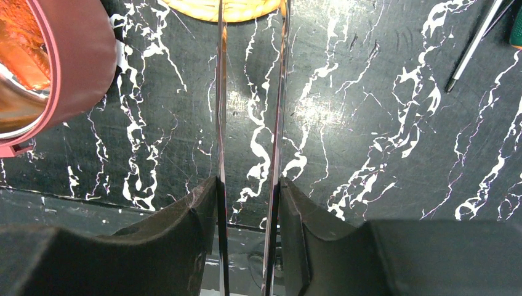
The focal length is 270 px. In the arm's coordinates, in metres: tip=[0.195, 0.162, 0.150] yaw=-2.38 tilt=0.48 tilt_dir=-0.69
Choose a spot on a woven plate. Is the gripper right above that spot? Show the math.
Woven plate: at (238, 12)
Spot straight below the gripper: (260, 116)
Gap right in the image ≈ -0.016 m
Gap up in the image ≈ 0.094 m
Image right, in the arm's axes = (cos(yaw), sin(yaw)) = (cos(-2.38), sin(-2.38)) = (-0.724, -0.690)
Image up, in the arm's axes = (-sin(yaw), cos(yaw)) = (0.690, -0.724)
Move = gap right × image right + gap up × image up = -0.016 × (-0.724, -0.690) + 0.094 × (0.690, -0.724) = (0.076, -0.057) m
New position = tip + move = (0.195, 0.162) + (0.076, -0.057) = (0.271, 0.105) m
Length of the move = √(0.076² + (-0.057)²) = 0.095 m
Lined up (within 0.02 m)? 0.095 ≥ 0.02, so no
